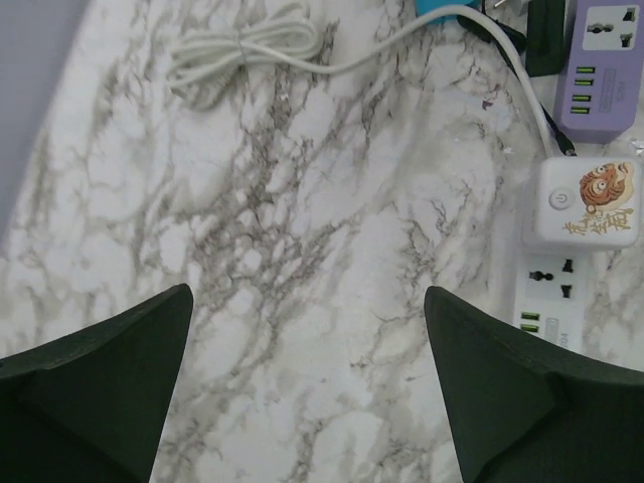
Does moving the marble at (309, 203) a short way to the left in the image take it farther from the white charger at (580, 210)?
Answer:
yes
Passing an item from the spot of the white charger at (580, 210) to the spot of the marble at (309, 203), which image direction does it move: left or right?
Answer:
left
In a depth map coloured red for near and blue for far, would the white charger at (580, 210) be bluer than the marble at (309, 203)?
Answer:
no
